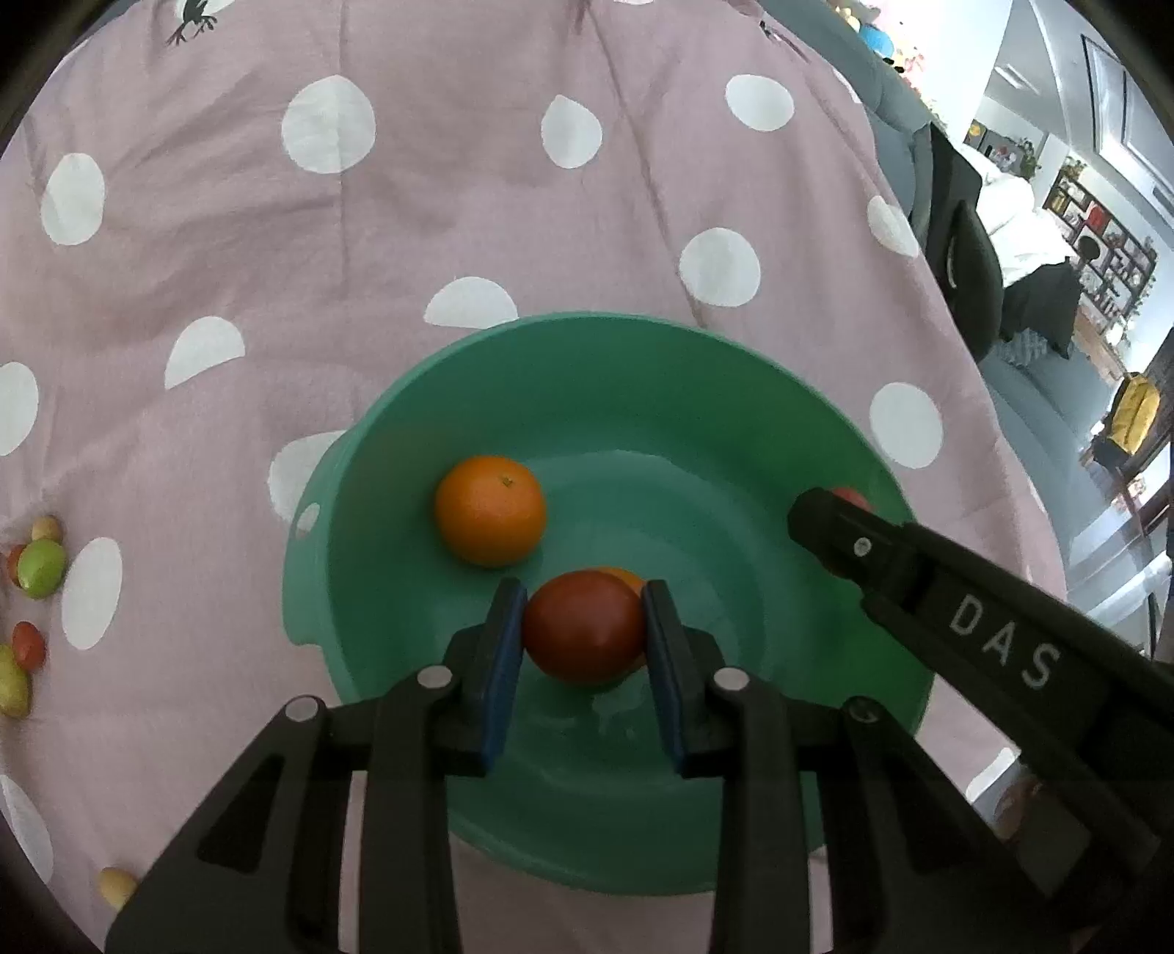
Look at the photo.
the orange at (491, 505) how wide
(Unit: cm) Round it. 4 centimeters
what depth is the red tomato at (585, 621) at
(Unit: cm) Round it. 10 centimeters
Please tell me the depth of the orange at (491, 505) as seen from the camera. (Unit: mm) 163 millimeters
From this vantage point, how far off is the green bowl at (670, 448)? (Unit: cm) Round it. 22 centimeters
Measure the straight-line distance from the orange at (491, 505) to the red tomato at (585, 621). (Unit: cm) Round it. 7 centimeters
